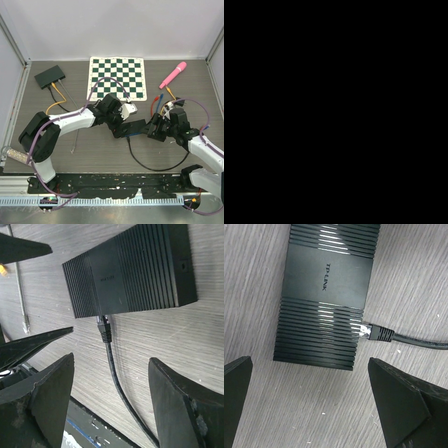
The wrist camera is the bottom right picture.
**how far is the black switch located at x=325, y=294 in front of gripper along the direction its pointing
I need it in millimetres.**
40 mm forward.

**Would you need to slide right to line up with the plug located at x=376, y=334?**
yes

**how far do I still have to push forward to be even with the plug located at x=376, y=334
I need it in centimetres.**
3 cm along the approach axis.

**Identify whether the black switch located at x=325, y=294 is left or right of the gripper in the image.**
Easy: right.

